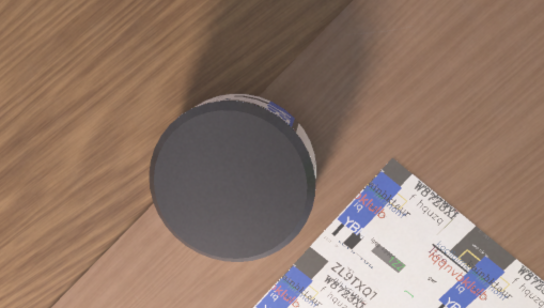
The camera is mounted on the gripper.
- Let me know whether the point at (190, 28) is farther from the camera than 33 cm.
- No
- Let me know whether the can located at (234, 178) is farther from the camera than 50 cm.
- No
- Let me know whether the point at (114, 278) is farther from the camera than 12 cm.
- Yes
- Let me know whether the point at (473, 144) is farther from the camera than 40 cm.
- No
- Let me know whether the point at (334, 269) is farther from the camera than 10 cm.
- Yes
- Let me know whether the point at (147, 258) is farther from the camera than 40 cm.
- No
